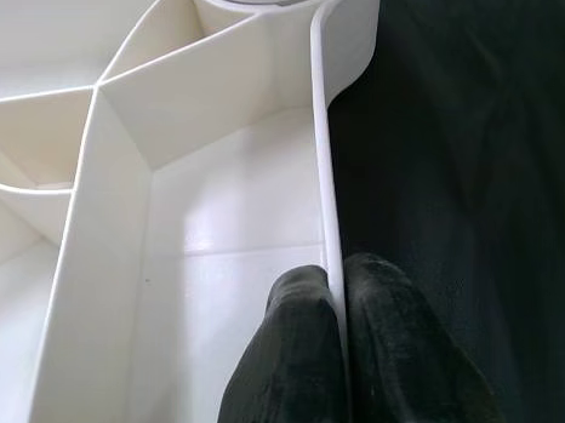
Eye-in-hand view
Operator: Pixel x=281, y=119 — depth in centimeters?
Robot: approximately 18.0 centimetres
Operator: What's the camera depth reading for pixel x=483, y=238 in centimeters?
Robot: approximately 13.8 centimetres
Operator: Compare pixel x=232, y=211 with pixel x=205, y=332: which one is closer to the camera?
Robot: pixel x=205, y=332
